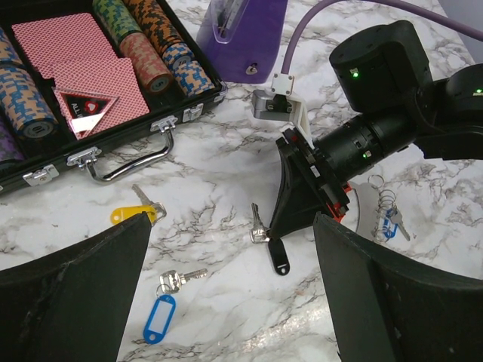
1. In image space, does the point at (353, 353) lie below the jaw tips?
Yes.
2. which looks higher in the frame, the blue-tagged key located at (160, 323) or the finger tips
The finger tips are higher in the frame.
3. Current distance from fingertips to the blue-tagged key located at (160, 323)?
The blue-tagged key located at (160, 323) lies roughly 21.7 centimetres from the fingertips.
